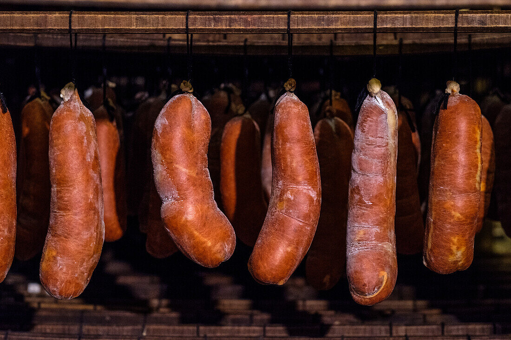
the cured sausage located at <373, 199> range from camera: 52.6 cm.
far object the spot at <108, 20> vs the spot at <37, 41>: The spot at <37, 41>.
depth of the hanging cord located at <455, 69>: 55.1 cm.
